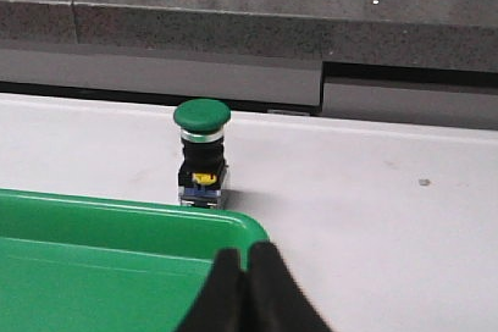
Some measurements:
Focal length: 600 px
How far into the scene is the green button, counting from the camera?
392 mm
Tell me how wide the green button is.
37 mm
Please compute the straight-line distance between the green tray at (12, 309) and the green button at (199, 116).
159 mm
